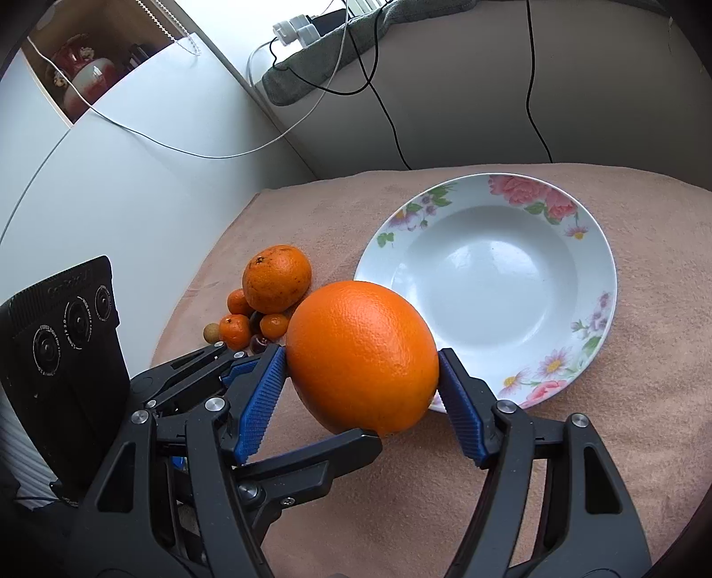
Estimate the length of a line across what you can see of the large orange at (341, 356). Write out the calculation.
Real span: about 6.1 cm
Endpoints: (286, 353), (438, 362)
Apparent span = sqrt((438 - 286)^2 + (362 - 353)^2) = 152 px
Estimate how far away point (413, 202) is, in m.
0.22
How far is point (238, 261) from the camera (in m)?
0.40
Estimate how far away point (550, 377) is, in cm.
10.5
